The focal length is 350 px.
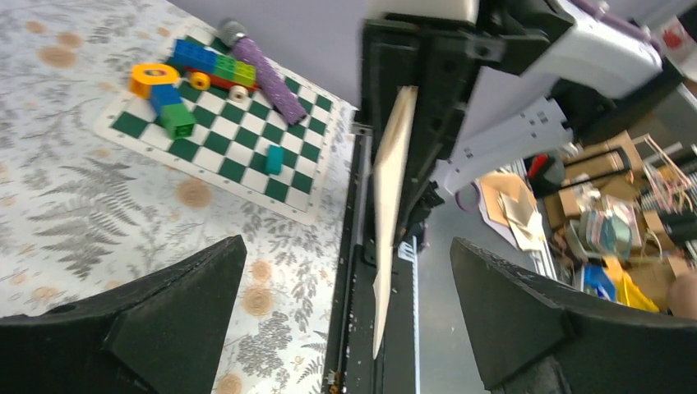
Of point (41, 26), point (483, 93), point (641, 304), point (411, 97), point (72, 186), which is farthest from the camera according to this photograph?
point (641, 304)

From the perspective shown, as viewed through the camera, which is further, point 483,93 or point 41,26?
point 483,93

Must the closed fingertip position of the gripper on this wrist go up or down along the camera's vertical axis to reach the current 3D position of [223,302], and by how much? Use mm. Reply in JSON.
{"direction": "down", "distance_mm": 18}

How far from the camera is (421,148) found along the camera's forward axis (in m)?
0.211

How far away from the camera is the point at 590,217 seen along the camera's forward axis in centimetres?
255.5

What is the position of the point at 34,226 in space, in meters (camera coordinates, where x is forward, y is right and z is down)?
(0.373, -0.337, 0.028)

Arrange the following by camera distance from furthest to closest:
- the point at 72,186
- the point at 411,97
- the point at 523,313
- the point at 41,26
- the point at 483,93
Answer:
1. the point at 483,93
2. the point at 41,26
3. the point at 72,186
4. the point at 411,97
5. the point at 523,313

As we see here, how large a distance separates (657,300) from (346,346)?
10.234ft

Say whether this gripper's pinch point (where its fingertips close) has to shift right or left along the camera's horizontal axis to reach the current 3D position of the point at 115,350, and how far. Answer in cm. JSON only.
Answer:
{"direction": "left", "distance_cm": 4.4}

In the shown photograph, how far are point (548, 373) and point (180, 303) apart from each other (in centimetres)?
9.1

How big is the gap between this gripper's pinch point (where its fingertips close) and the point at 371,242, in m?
0.468

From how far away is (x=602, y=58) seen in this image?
0.346 meters

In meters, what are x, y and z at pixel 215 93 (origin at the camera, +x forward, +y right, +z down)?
(0.599, -0.229, -0.182)

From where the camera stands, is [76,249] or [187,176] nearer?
[76,249]

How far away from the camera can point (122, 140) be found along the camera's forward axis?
1.547 ft

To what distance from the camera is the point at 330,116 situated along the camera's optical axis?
2.405ft

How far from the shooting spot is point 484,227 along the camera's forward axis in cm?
82.8

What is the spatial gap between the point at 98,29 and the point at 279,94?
0.949 ft

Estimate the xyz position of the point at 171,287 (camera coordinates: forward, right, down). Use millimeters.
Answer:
(90, -46, 22)

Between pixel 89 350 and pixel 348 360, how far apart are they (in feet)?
1.536

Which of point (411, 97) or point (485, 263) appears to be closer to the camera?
point (485, 263)

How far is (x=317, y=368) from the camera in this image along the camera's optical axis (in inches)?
18.09

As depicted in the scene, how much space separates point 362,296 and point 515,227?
0.526 meters

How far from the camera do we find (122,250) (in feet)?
1.336

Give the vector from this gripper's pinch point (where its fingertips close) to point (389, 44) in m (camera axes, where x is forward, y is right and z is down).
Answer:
(0.037, 0.023, -0.101)

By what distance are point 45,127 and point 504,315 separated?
546 millimetres

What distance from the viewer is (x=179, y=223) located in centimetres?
45.8
